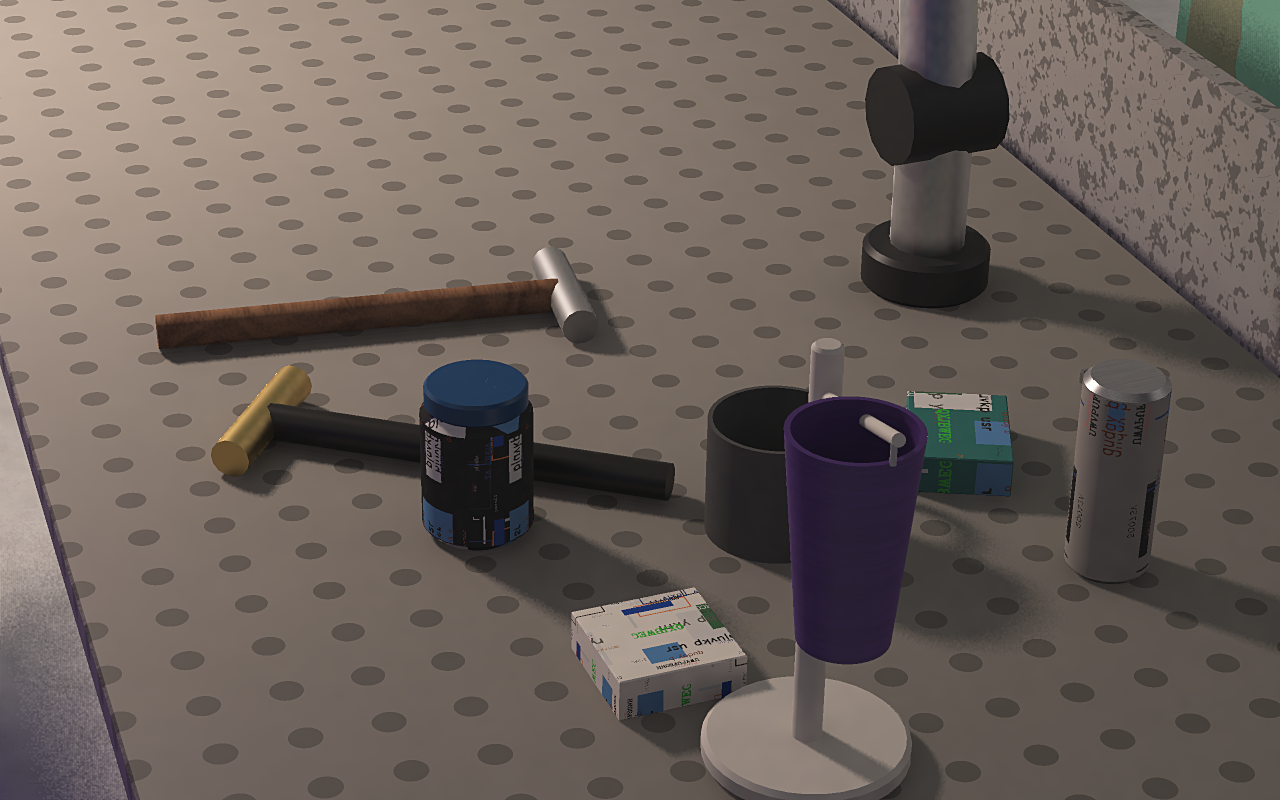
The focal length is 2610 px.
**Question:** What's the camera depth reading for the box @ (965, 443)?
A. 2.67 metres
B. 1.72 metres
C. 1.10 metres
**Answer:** B. 1.72 metres

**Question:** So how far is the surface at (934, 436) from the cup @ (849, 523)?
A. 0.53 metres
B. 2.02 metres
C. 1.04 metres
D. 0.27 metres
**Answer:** A. 0.53 metres

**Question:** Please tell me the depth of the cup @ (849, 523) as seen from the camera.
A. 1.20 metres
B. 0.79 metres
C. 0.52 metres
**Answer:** A. 1.20 metres

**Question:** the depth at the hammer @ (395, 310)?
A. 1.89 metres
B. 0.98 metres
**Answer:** A. 1.89 metres

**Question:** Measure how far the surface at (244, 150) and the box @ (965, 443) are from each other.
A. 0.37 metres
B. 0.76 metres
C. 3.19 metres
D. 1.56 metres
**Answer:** B. 0.76 metres

